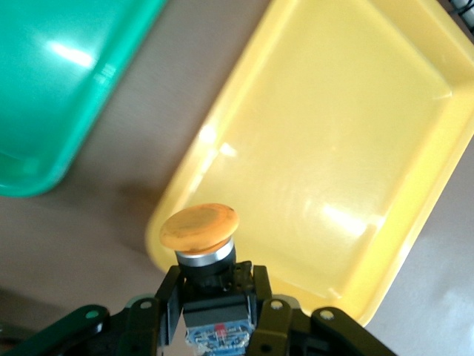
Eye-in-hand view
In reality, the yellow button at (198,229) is 0.039 m wide.
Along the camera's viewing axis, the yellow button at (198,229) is 0.137 m out.
